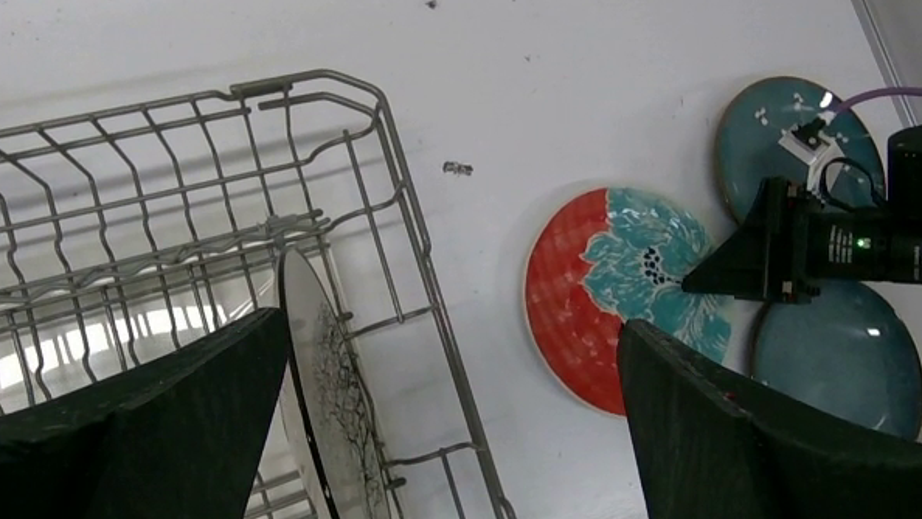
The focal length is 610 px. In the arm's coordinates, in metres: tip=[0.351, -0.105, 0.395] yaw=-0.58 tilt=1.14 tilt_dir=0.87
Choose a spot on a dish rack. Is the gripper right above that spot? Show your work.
Dish rack: pixel (137, 221)
Going straight down, the gripper lands at: (354, 379)
Error right in the image ~ -0.173 m
Error up in the image ~ 0.118 m
Image right, in the arm's axes = (cos(yaw), sin(yaw)) = (cos(-0.58), sin(-0.58)) = (0.836, -0.548)
Image up, in the arm's axes = (-sin(yaw), cos(yaw)) = (0.548, 0.836)
Move = error right * image right + error up * image up = -0.173 * (0.836, -0.548) + 0.118 * (0.548, 0.836) = (-0.080, 0.193) m
Target = tip + move = (0.351, -0.105) + (-0.080, 0.193) = (0.271, 0.088) m
Distance to move = sqrt((-0.080)**2 + 0.193**2) = 0.209 m
Lined up (within 0.02 m)? 0.209 >= 0.02, so no
